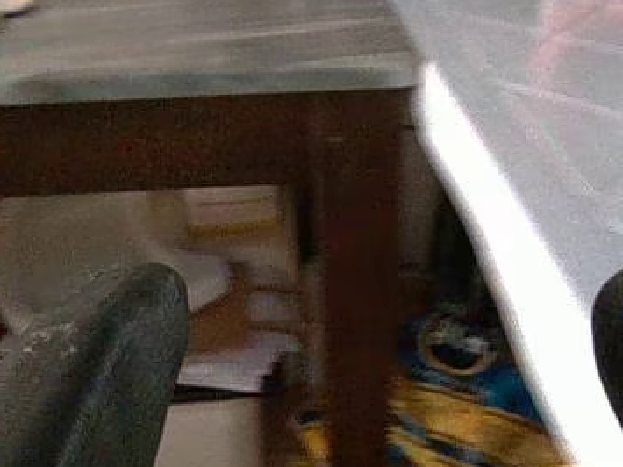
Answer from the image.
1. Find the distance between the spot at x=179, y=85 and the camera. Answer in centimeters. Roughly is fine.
44 cm.
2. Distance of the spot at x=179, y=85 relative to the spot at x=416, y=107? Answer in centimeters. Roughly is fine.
15 cm.
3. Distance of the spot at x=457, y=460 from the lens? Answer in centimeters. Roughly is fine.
83 cm.
